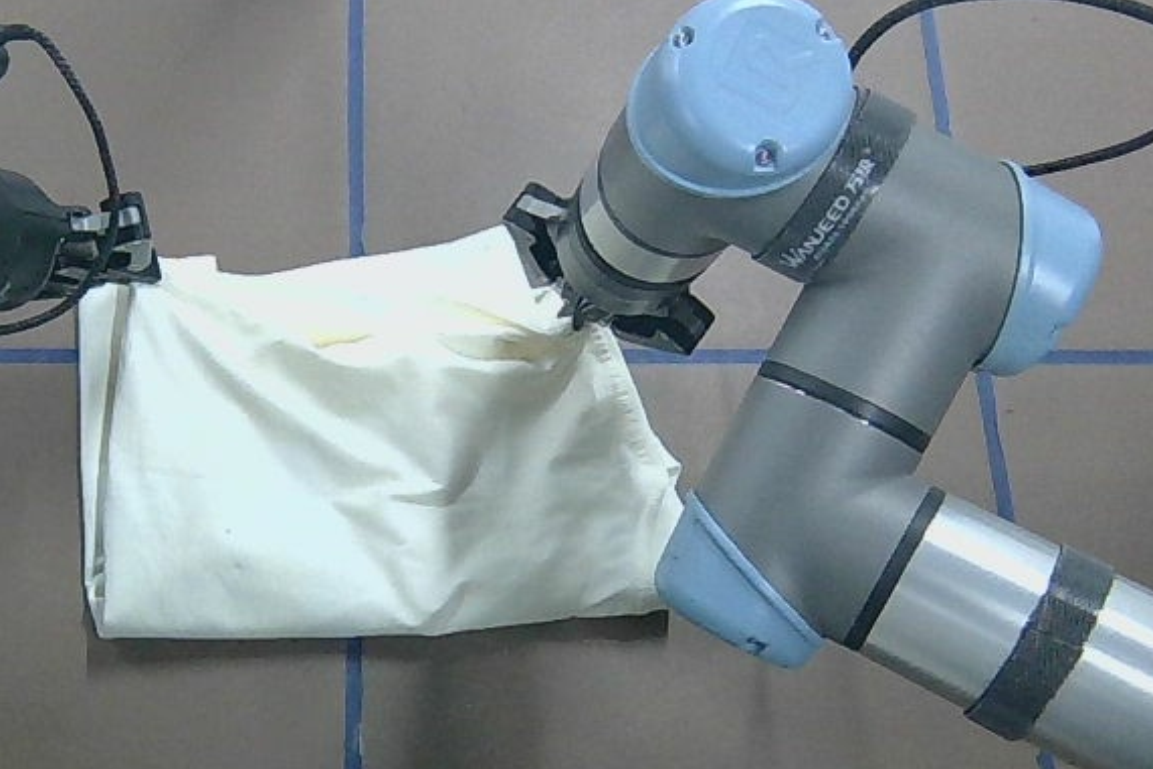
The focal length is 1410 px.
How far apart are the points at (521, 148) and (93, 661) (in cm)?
44.4
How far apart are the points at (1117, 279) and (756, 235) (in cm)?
49.0
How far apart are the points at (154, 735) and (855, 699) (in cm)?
40.8
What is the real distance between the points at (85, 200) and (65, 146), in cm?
4.6
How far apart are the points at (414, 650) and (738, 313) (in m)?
0.307
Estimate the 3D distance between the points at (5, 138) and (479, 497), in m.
0.410
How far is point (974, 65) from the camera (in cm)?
98.2
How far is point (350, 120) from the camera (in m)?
0.963
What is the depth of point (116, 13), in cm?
99.0
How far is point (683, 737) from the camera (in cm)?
81.7
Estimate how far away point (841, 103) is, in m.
0.526
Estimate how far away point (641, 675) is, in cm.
82.7
